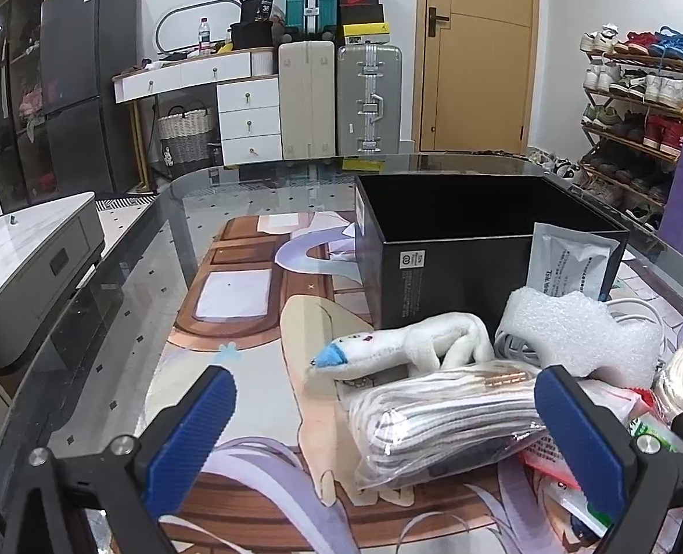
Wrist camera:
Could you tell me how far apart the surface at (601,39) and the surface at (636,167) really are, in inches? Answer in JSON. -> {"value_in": 26.9}
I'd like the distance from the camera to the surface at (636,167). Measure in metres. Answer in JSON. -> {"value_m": 1.218}
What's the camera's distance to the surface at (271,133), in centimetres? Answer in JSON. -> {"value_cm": 183.0}
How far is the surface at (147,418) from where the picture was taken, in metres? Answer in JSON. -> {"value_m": 0.170}
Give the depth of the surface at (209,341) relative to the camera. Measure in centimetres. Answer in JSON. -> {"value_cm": 22.5}
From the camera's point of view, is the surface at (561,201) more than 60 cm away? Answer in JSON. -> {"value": false}
